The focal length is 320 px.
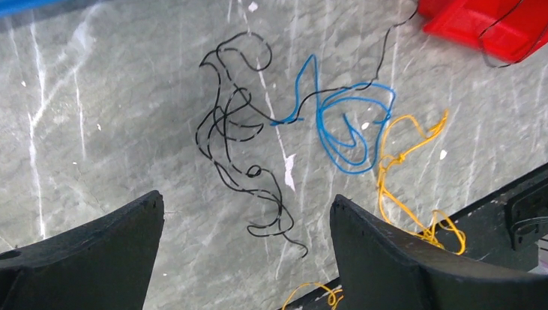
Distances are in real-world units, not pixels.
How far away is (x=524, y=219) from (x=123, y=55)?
47.0 centimetres

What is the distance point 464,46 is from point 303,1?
18.5 centimetres

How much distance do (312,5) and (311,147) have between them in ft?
0.382

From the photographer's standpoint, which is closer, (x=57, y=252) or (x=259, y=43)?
(x=57, y=252)

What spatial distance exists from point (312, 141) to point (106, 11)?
7.17 inches

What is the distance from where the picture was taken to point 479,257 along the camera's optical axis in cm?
38.9

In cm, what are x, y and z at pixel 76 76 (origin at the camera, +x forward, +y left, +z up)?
(20.7, 13.1, 5.2)

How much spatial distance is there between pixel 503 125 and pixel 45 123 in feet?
1.459

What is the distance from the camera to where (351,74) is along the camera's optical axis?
0.946 ft

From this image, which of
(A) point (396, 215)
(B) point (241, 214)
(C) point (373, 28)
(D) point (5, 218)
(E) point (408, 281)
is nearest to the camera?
(E) point (408, 281)

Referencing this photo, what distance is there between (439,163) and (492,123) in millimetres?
85

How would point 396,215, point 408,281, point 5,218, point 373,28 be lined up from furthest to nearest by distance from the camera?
point 396,215
point 373,28
point 5,218
point 408,281

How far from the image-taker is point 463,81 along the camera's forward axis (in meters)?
0.342

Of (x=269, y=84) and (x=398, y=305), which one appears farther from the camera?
(x=269, y=84)

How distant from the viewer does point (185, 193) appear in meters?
0.247

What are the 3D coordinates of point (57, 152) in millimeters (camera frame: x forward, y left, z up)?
(209, 145, 2)

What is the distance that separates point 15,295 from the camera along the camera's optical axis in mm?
56

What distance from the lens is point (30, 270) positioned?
60 millimetres

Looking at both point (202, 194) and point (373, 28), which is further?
point (373, 28)

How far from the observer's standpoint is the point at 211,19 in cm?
23.6

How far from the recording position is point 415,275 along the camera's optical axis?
0.068 metres

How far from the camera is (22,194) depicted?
0.670ft

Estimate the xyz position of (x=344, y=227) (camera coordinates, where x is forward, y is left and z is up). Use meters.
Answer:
(0.123, -0.027, -0.027)
